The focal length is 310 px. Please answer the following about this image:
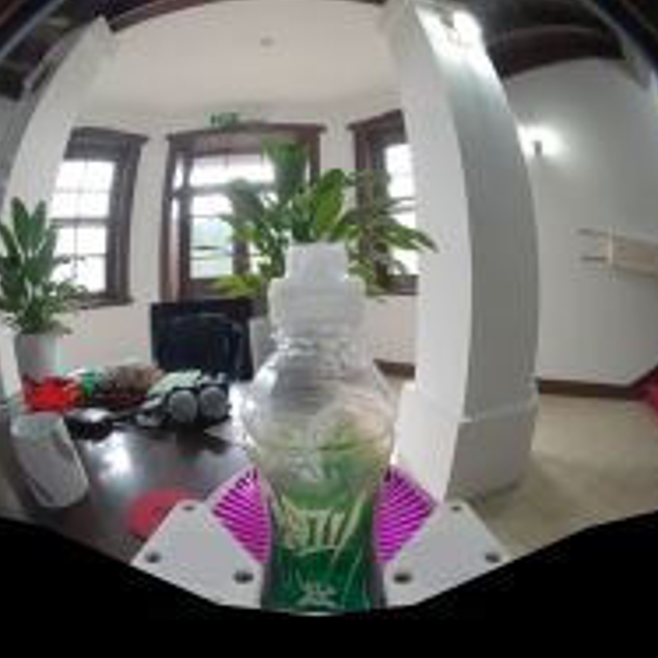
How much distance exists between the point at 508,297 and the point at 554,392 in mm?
1987

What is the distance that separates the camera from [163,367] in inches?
38.66

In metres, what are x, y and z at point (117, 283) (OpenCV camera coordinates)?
(-2.416, -0.544, 2.896)

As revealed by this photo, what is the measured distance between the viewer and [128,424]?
1.446 ft

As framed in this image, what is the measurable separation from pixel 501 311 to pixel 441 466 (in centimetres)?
68.5

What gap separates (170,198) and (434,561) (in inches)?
148.40

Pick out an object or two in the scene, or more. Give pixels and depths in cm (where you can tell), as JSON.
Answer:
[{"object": "potted plant", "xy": [304, 219]}, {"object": "cluttered desk", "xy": [82, 438], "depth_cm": 35.7}, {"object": "green label", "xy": [318, 533]}]

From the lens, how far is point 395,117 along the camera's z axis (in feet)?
8.94

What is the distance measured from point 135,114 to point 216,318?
365.6cm

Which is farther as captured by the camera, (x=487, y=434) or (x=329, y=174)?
(x=487, y=434)

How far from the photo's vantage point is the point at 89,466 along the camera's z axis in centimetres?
28.7

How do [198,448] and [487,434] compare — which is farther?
[487,434]

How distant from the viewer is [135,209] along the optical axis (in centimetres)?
286.2

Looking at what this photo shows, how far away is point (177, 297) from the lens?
3.33 metres

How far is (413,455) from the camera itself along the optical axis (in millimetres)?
1430

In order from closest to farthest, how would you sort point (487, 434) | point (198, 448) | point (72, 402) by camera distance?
point (198, 448) → point (72, 402) → point (487, 434)

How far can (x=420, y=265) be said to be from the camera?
4.543 ft

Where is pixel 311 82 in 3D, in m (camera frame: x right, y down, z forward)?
(-0.165, -2.735, 2.565)
